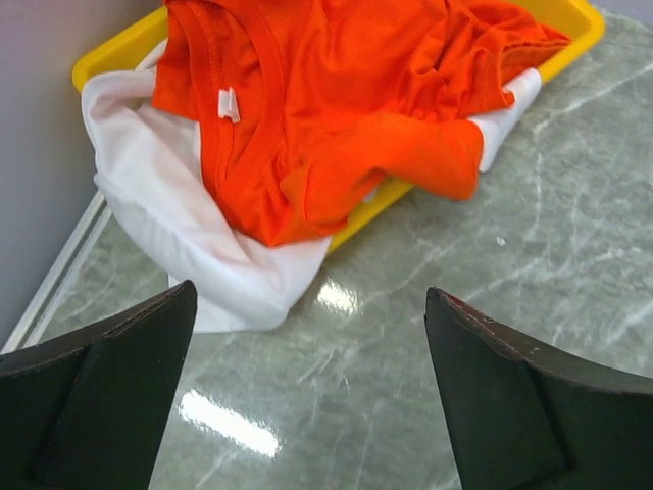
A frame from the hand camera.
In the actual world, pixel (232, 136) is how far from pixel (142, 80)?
84 mm.
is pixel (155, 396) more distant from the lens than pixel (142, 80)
No.
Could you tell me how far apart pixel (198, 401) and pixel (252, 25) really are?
321 mm.
